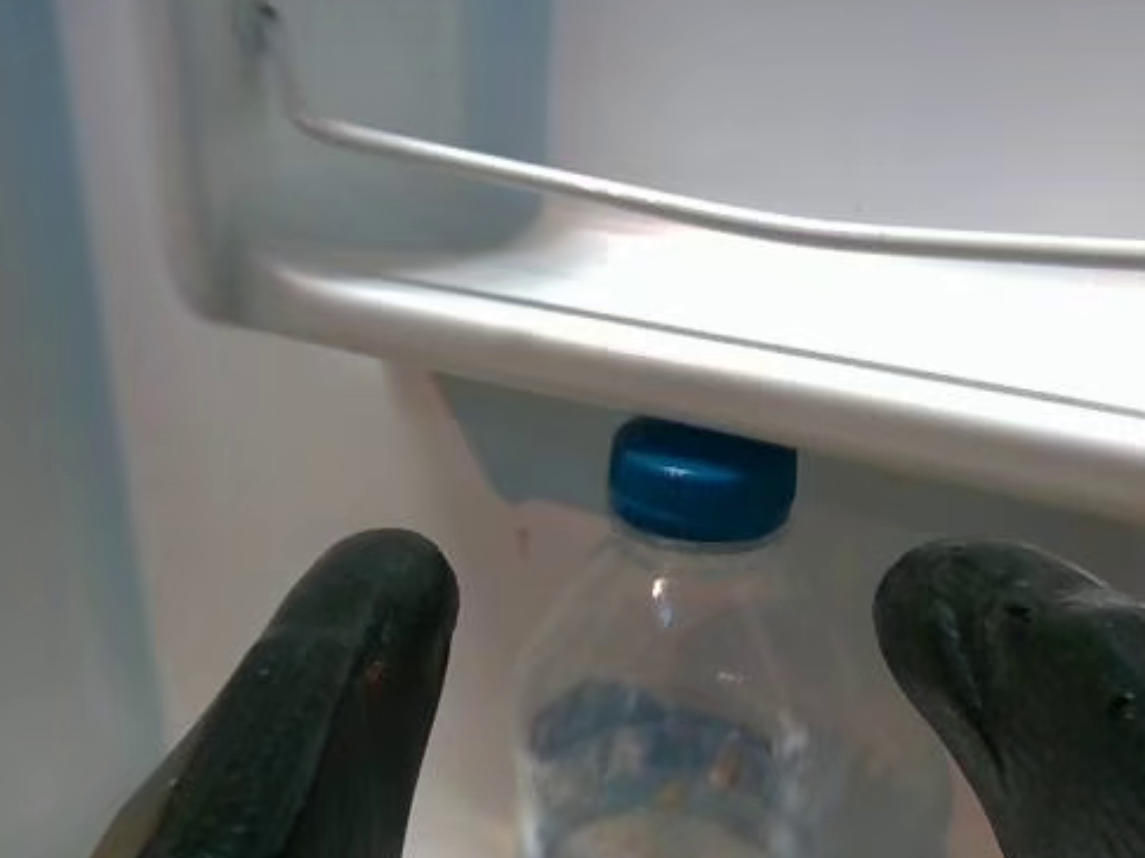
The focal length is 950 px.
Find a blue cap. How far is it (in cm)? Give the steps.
Position in the image: (684, 484)
Opposite edges: (611, 468), (791, 504)
Size in the image = √((791 - 611)² + (504 - 468)²) = 184 px
Real size ≈ 2.8 cm
Distance from the camera = focal length · real size / size in the image = 950 · 2.8 / 184 = 14.5 cm
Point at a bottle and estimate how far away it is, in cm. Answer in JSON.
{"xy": [679, 743], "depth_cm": 15.5}
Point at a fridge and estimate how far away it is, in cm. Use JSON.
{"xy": [248, 267], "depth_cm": 16.2}
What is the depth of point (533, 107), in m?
0.18
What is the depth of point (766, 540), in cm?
14.8
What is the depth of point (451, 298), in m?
0.15
